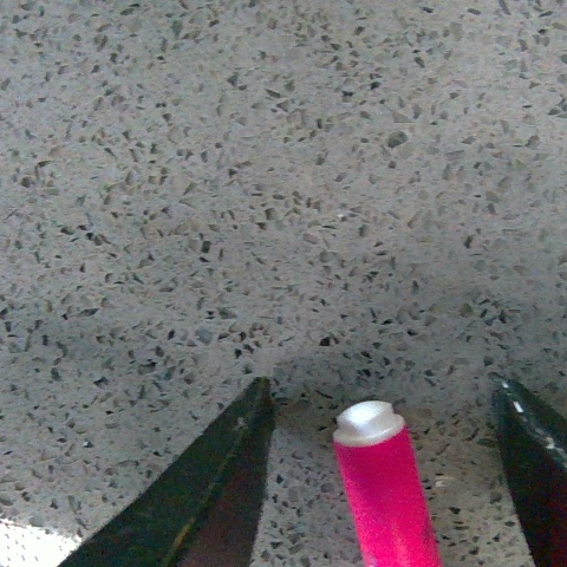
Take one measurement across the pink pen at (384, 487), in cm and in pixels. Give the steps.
Actual size ≈ 1.5 cm
Edge pixels: (347, 497), (418, 480)
Size in pixels = √((418 - 347)² + (497 - 480)²) = 73 px
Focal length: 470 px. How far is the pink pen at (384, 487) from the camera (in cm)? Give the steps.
Distance = focal length × actual size / size in pixels = 470 × 1.5 / 73 = 9.7 cm
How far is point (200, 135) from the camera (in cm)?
10.3
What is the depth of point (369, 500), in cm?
9.1
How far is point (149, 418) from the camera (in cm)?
10.4
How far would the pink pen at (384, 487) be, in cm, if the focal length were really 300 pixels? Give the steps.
Distance = focal length × actual size / size in pixels = 300 × 1.5 / 73 = 6.2 cm
